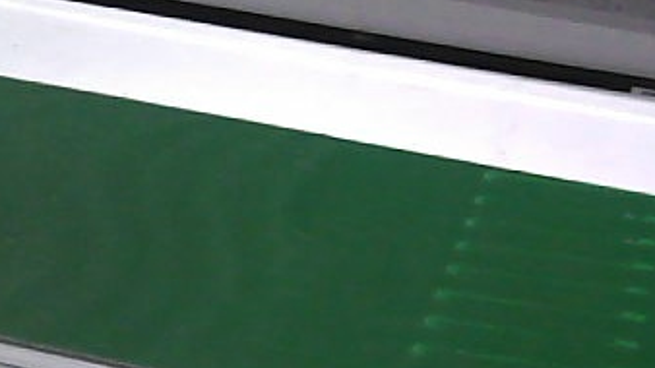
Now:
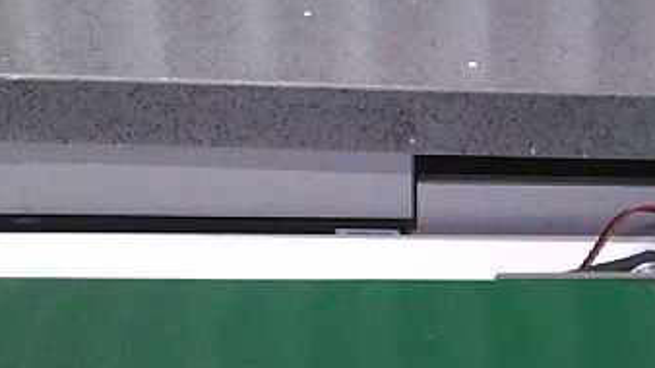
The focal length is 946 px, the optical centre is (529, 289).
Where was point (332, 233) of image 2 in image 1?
[627, 91]
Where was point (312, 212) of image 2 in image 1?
[612, 66]
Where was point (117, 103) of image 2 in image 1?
out of view
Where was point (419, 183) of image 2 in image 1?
out of view
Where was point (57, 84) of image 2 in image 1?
out of view
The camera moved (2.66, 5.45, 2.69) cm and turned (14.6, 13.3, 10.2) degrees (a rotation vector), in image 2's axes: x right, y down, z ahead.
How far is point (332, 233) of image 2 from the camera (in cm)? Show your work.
Match in image 1: (627, 91)
Lens distortion: small
Corrected for the turn = (627, 91) rotated by (-14.6, -13.3, -10.2) degrees = (392, 340)
Parallax in y = 340 - 233 = 107 px
Pixels from centre = 340 - 289 = 51 px
Depth = (focal length × move down - pixels from centre × move ahead) / parallax = (946 × 5.45 - 51 × 2.69) / 107 = (5155.7 - 137.19) / 107 = 5018.51 / 107 = 46.9 cm
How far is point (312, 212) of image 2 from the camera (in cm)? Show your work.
Match in image 1: (612, 66)
Lens distortion: small
Corrected for the turn = (612, 66) rotated by (-14.6, -13.3, -10.2) degrees = (373, 319)
Parallax in y = 319 - 212 = 107 px
Pixels from centre = 319 - 289 = 30 px
Depth = (focal length × move down - pixels from centre × move ahead) / parallax = (946 × 5.45 - 30 × 2.69) / 107 = (5155.7 - 80.7) / 107 = 5075 / 107 = 47.4 cm
